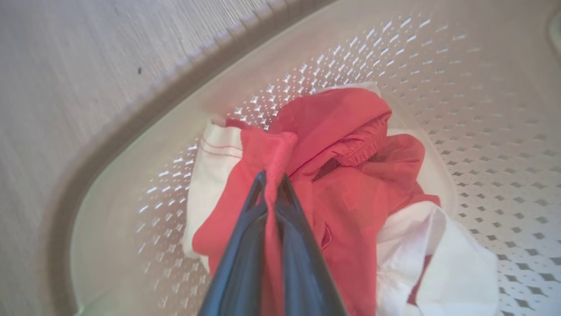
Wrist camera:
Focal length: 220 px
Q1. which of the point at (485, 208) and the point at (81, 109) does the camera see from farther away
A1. the point at (81, 109)

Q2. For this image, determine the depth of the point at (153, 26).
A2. 25.6cm

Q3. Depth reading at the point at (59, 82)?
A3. 25.3cm

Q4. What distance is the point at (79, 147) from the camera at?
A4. 25.0cm

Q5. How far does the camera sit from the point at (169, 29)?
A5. 25.5cm

